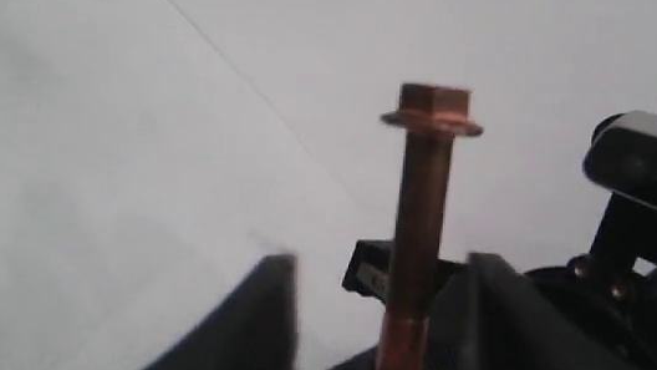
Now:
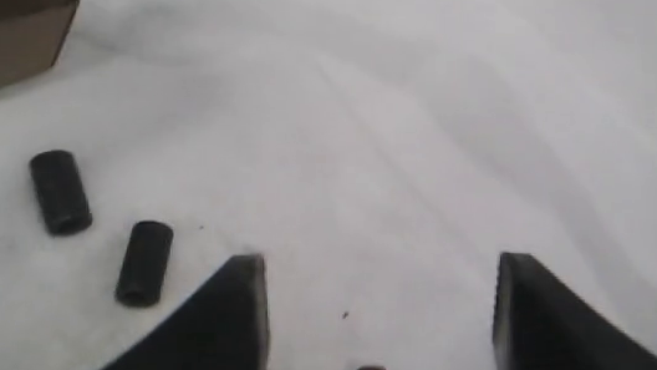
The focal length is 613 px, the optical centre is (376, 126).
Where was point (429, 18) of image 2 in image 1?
[205, 230]
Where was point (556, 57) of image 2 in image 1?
[329, 258]
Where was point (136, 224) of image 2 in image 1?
out of view
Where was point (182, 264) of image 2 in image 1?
out of view
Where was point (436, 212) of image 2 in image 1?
out of view
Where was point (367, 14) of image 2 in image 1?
[138, 234]
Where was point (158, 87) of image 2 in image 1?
out of view
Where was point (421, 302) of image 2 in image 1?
out of view
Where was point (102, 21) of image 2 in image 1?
out of view
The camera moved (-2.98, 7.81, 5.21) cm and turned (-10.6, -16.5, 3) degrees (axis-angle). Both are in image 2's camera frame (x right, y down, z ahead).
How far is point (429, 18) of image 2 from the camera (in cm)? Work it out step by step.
In image 1: (205, 230)
Lens distortion: small
Without the rotation = (205, 230) rotated by (10.6, 16.5, -3) degrees = (390, 117)
Disparity in y = 117 - 18 = 99 px
Pixels from centre = 117 - 126 = -9 px
Depth = (focal length * move down - pixels from centre * move ahead) / disparity = (613 * 7.81 - (-9) * 5.21) / 99 = (4787.53 - (-46.89)) / 99 = 4834.42 / 99 = 48.8 cm
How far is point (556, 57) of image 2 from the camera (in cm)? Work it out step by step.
In image 1: (329, 258)
Lens distortion: small
Without the rotation = (329, 258) rotated by (10.6, 16.5, -3) degrees = (511, 141)
Disparity in y = 141 - 57 = 84 px
Pixels from centre = 141 - 126 = 15 px
Depth = (focal length * move down - pixels from centre * move ahead) / disparity = (613 * 7.81 - 15 * 5.21) / 84 = (4787.53 - 78.15) / 84 = 4709.38 / 84 = 56.1 cm
